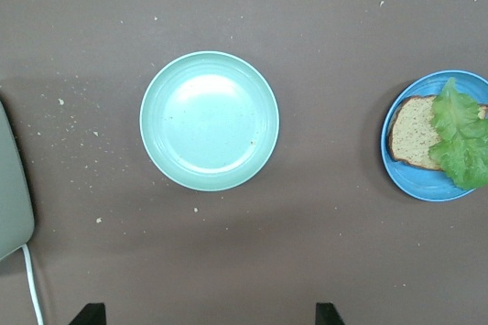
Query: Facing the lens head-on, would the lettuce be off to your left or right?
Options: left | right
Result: left
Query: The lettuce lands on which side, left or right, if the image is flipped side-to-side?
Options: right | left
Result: left
